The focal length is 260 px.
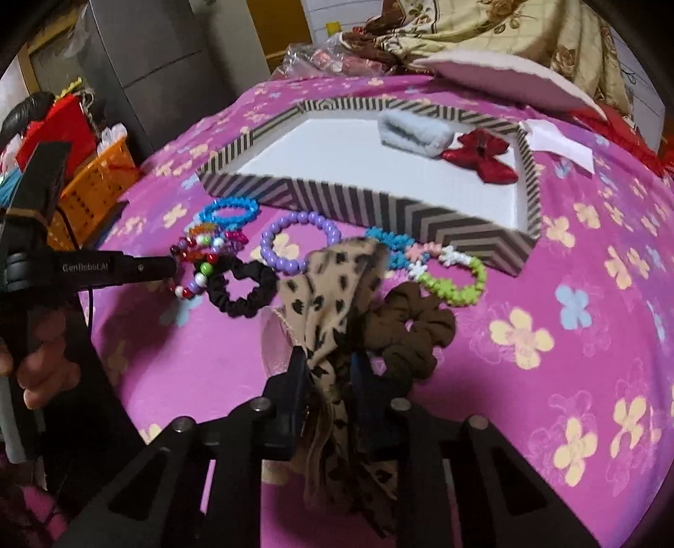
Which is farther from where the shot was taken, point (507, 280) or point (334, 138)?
point (334, 138)

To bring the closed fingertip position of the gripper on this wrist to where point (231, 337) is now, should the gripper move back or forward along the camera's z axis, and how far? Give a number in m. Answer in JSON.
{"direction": "forward", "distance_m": 0.032}

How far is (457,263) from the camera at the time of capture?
154 mm

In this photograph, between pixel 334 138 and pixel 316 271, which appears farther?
pixel 334 138

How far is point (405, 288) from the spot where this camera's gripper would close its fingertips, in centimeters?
5.7

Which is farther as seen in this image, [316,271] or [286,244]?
[286,244]

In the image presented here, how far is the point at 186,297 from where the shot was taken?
18.8 cm

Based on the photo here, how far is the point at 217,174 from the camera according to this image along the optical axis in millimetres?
230

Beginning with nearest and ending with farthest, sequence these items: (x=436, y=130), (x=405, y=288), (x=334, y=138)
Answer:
(x=405, y=288) → (x=436, y=130) → (x=334, y=138)

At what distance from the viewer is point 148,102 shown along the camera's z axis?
2.496ft

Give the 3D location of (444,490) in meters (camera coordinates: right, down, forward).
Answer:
(0.028, 0.047, 0.041)

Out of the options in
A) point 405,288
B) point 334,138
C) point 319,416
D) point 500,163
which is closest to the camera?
point 319,416

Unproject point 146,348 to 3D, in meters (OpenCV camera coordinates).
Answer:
(-0.146, 0.049, 0.170)

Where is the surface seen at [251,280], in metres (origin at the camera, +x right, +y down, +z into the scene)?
(-0.055, -0.006, 0.186)

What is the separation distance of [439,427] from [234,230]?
21.5 cm

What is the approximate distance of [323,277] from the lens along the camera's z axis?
0.382 feet

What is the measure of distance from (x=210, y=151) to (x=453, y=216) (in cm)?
41.4

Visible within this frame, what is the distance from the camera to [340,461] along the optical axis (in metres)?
0.095

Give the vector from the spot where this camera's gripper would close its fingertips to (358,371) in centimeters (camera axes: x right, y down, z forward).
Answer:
(1.2, -0.4, -3.2)

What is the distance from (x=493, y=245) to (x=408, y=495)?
5.64 inches

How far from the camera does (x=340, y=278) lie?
113mm

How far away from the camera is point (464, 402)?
11.0 centimetres

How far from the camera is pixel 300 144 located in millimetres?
307

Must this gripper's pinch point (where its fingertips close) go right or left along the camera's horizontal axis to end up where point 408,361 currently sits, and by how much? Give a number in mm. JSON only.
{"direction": "right", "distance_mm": 38}

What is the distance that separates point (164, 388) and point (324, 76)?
956 millimetres

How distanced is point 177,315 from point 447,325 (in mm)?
193

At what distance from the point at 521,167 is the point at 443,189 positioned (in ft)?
0.324
